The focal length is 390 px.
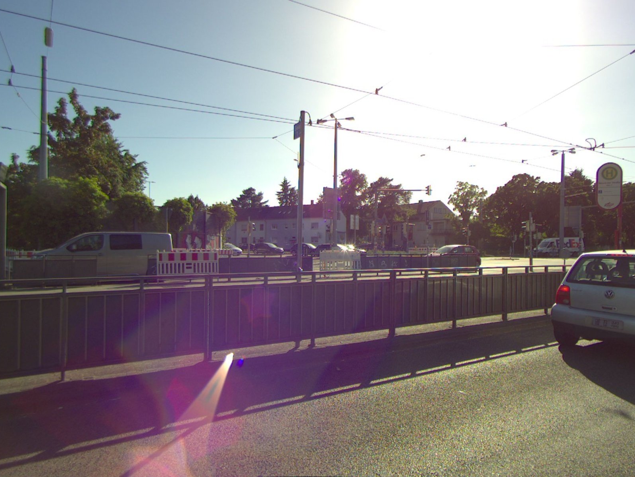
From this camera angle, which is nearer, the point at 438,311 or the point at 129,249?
the point at 438,311

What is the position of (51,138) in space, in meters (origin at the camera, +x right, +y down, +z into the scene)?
(-15.89, -5.73, 23.04)

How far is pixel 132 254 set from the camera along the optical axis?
47.4 ft

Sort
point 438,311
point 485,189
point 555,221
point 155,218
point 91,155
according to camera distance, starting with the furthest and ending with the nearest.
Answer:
point 485,189 → point 555,221 → point 91,155 → point 155,218 → point 438,311

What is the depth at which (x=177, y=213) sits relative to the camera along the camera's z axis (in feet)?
79.0

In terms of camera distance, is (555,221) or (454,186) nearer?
(555,221)

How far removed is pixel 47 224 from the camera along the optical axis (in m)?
19.2

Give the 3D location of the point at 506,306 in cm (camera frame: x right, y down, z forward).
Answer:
(367, 127, 768)

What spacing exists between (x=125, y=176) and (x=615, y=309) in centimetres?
4911

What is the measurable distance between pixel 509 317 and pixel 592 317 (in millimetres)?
1958

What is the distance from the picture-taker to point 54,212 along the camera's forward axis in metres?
19.3

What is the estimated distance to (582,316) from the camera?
5.64 meters

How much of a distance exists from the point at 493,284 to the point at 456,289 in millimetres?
1040

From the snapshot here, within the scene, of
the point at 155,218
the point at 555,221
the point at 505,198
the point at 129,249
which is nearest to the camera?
the point at 129,249

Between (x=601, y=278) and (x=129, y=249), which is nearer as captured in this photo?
(x=601, y=278)

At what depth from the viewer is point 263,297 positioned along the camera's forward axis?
4.79 metres

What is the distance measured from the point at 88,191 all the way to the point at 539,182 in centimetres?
7975

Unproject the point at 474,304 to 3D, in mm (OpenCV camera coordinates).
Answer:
(2816, 1138, 7077)

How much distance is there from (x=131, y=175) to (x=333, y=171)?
2617 cm

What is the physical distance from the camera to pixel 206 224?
33538 millimetres

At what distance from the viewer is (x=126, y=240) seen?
14.4 m

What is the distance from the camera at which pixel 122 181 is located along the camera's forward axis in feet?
148

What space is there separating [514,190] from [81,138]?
65897mm
